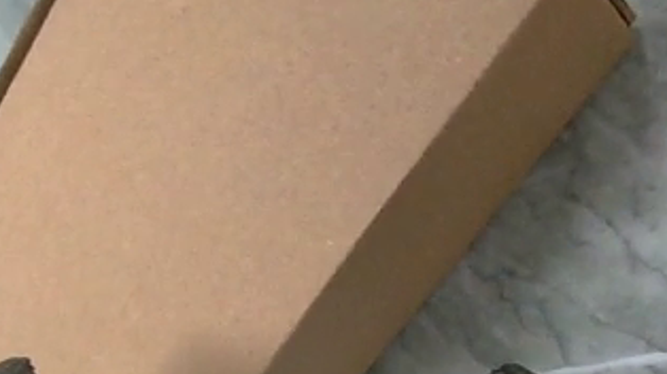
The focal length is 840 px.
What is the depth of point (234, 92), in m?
0.157
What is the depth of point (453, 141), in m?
0.143
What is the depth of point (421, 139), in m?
0.139
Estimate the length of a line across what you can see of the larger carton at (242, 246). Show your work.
True size ≈ 10.6 cm
Edges: (8, 61), (377, 352)
Size in pixels = sqrt((377 - 8)^2 + (352 - 61)^2) = 470 px
